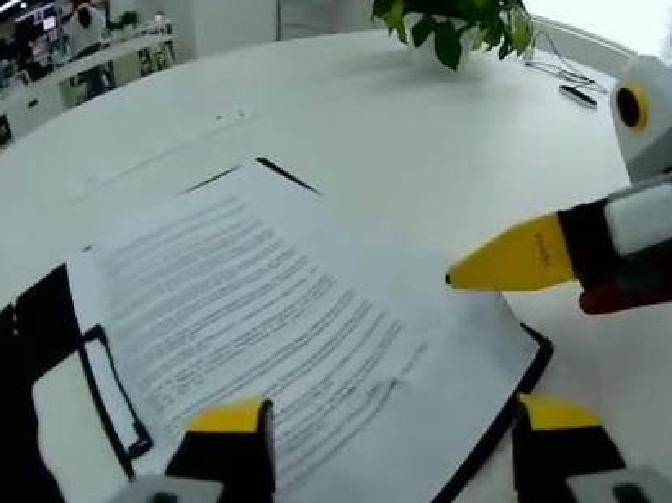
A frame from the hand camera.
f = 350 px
The 3D distance between point 411,180 and point 417,154 comes to 5.6cm.
The z-distance from the camera to point 259,216 is 26.7cm.
In this image, the depth of point 458,157 is roughly 35.2cm.
Between point 411,180 and point 667,121, the object deeper in the scene is point 411,180.
Point 417,154 sits 35.4cm from the camera.
Measured in 3D, the distance from point 259,216 to point 396,307 is 13.4cm.
The vector from point 646,77 to point 667,121 has a length of 2.8cm.
The camera is separated from point 646,77 by 10.2cm.
